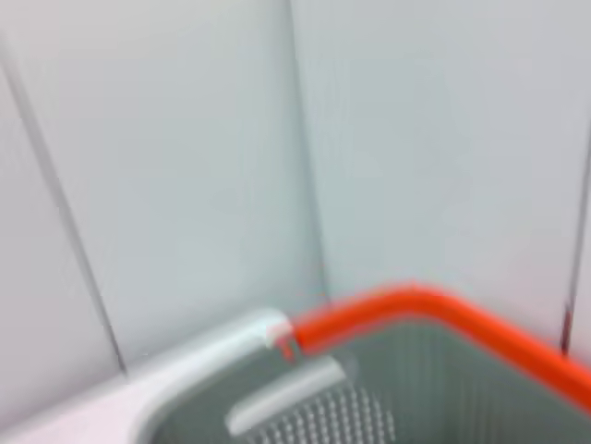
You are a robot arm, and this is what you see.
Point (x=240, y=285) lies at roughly 77.8 cm from the camera.
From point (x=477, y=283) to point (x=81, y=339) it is 47.4 cm.
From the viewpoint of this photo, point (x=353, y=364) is 45.6 cm away.
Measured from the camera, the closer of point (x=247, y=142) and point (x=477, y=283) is point (x=477, y=283).
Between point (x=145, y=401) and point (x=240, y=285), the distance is 20.2 cm.
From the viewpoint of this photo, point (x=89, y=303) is 67.3 cm away.
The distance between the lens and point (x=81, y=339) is 68.6 cm.
